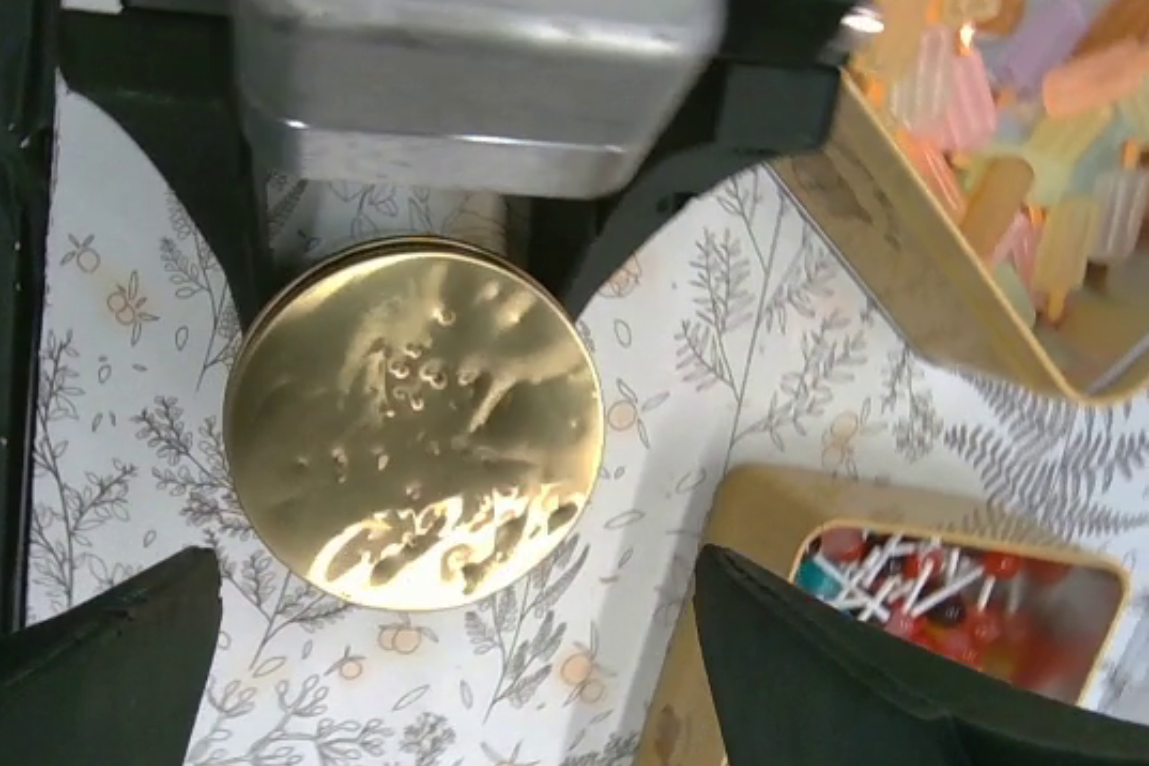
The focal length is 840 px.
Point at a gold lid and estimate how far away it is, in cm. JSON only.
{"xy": [414, 411], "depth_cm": 17.9}
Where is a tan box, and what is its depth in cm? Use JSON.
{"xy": [771, 512], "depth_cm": 24.4}
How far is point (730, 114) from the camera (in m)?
0.133
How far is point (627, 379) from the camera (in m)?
0.257
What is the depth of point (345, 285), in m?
0.169
